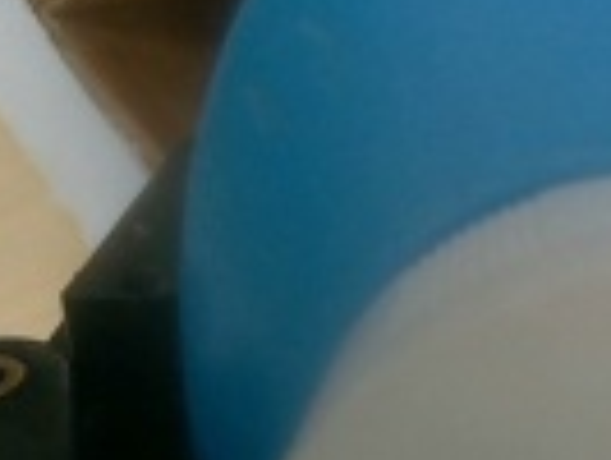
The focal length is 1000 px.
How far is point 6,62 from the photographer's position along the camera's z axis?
1.573ft

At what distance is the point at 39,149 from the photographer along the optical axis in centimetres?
48.7

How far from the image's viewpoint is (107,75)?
0.945ft

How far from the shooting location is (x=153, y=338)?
0.10 metres

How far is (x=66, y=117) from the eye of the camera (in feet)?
1.57
